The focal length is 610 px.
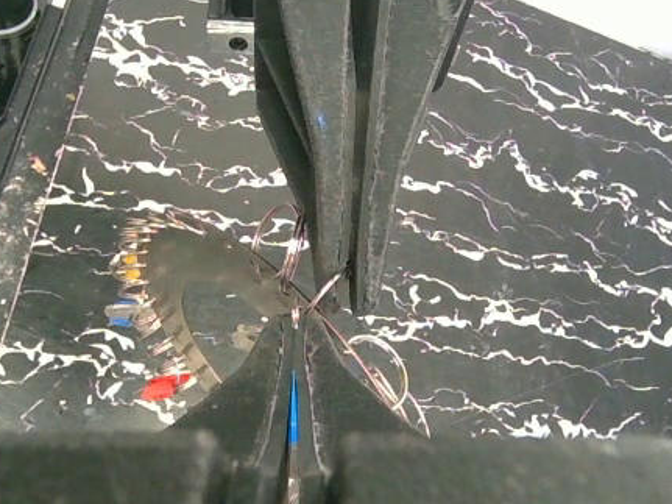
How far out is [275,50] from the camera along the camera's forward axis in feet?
0.526

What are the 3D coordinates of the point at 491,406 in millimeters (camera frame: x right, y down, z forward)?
(130, 129, 521)

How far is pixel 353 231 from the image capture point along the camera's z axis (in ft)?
0.501

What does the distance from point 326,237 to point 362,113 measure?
0.031m

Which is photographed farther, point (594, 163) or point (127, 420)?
point (594, 163)

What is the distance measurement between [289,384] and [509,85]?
63.5cm

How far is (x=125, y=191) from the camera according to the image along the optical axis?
46.1cm

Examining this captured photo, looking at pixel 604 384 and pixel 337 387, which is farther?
pixel 604 384

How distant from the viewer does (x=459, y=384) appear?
1.692ft

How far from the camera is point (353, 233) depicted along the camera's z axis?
15.3 centimetres

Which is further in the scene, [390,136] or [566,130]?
[566,130]

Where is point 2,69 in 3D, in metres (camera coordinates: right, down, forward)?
(-0.256, -0.140, 0.451)

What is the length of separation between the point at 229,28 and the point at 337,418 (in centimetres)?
14.0

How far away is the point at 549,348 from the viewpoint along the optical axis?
565mm

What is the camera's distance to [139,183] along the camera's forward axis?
18.39 inches

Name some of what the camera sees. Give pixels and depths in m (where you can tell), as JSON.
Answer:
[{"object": "keys", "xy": [136, 297]}, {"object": "blue-headed key", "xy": [293, 423]}, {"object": "keyring", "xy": [173, 320]}, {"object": "counter", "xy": [551, 180], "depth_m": 0.642}]

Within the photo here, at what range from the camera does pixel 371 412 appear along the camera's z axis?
0.086 metres

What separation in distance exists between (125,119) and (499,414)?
1.288ft
